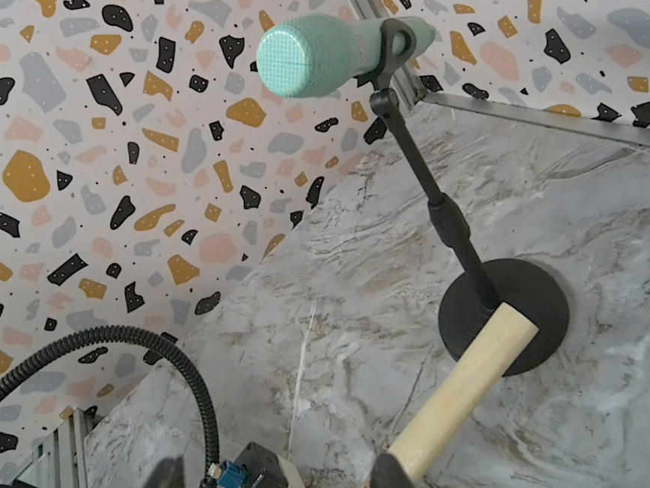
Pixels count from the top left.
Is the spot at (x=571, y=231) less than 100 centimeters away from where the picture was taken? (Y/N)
Y
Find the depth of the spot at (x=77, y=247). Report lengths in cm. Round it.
71 centimeters
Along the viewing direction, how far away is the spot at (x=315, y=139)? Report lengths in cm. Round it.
84 centimeters
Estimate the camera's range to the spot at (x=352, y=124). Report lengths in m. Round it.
0.86 meters
